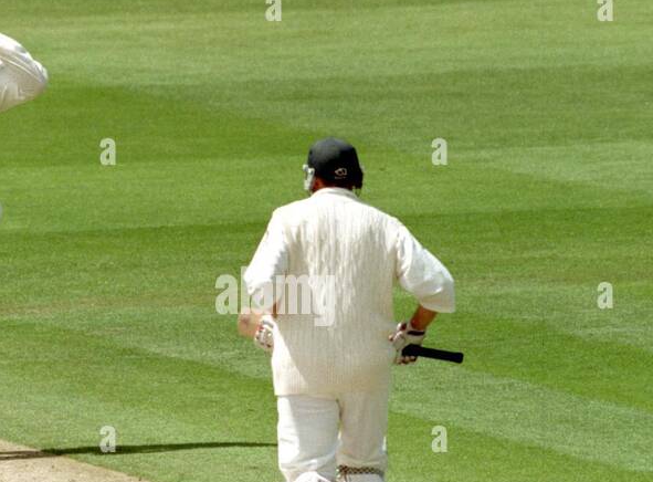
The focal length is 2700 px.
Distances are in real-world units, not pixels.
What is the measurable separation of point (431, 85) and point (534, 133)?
7.70 feet

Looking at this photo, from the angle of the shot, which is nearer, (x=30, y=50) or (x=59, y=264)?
(x=59, y=264)

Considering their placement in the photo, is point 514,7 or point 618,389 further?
point 514,7

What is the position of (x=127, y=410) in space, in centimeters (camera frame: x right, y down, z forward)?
(-117, 100, 1590)

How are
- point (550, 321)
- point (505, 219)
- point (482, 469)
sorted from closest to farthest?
1. point (482, 469)
2. point (550, 321)
3. point (505, 219)

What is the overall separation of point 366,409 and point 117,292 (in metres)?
8.68

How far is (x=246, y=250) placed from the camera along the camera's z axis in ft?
72.1

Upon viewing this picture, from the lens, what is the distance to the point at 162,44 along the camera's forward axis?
31.0 meters

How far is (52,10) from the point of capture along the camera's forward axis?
107ft

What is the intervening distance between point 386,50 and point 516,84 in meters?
2.03

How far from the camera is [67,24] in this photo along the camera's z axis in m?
31.9

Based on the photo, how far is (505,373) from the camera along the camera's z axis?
16.8 metres

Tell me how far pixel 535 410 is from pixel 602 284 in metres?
4.43

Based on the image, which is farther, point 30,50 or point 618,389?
point 30,50

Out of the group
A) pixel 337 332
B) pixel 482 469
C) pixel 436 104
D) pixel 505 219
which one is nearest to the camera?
pixel 337 332

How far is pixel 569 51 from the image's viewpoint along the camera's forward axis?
30.7m

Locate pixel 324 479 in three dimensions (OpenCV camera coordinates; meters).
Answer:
(-0.01, 1.01, 11.49)

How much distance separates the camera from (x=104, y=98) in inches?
1124

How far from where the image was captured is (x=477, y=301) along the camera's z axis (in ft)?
63.7

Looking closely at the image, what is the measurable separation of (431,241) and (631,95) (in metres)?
6.93

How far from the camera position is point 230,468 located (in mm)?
14293

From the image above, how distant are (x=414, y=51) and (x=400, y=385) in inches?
556

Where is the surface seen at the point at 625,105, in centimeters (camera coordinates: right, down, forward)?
(309, -139, 2806)
